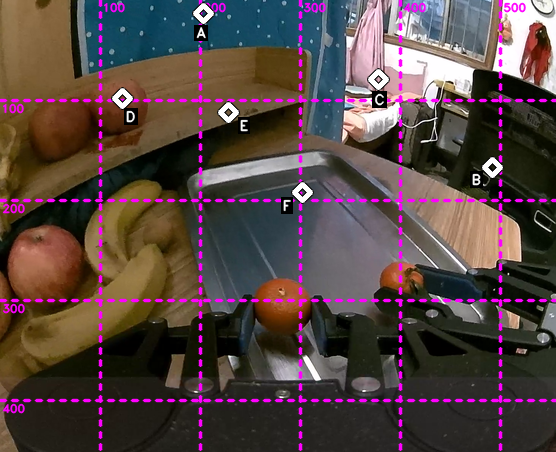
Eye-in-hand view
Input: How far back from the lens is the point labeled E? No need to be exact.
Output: 0.32 meters
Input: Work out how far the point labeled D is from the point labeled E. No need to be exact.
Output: 0.13 meters
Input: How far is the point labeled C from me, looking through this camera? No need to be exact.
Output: 2.14 meters
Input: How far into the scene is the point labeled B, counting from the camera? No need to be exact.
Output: 0.65 meters
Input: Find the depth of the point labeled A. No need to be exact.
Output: 0.33 meters
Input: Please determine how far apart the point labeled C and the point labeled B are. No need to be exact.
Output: 1.86 meters
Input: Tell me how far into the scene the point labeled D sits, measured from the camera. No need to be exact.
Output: 0.24 meters
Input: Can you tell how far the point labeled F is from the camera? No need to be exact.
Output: 0.30 meters
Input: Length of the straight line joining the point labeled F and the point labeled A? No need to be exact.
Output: 0.31 meters
